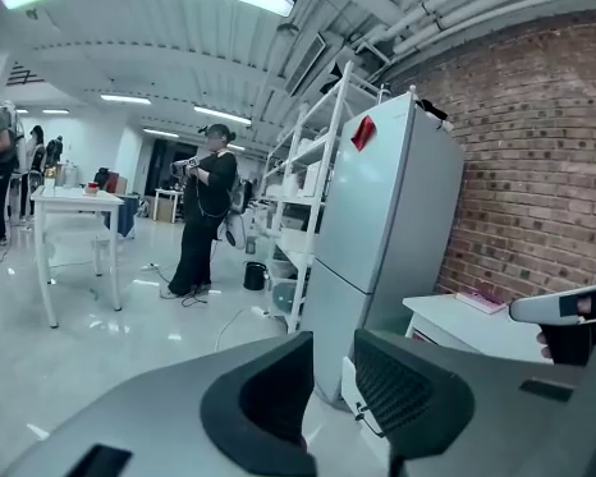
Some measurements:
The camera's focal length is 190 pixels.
From the viewpoint of this photo, the tall grey fridge at [380, 223] is 684 millimeters away.
In this image, the depth of the point at [328, 313] is roughly 945 millimeters.
When the point at [398, 367] and the point at [173, 311] are compared by distance to the camera, the closer is the point at [398, 367].
